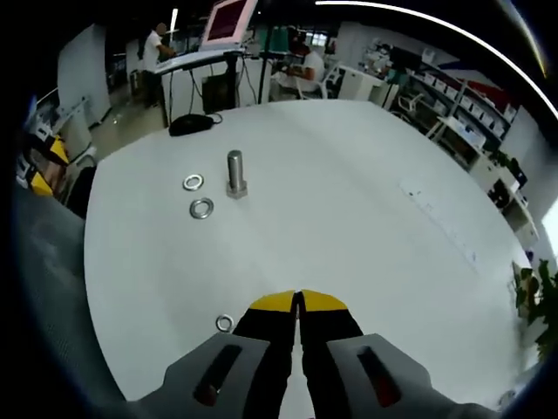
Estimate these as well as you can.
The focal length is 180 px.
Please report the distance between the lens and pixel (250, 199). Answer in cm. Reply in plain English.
Roughly 25.9 centimeters.
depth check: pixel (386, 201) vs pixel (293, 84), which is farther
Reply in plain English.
Pixel (293, 84) is further.
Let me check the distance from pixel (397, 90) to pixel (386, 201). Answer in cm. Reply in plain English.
Around 474.9 centimeters, point to point.
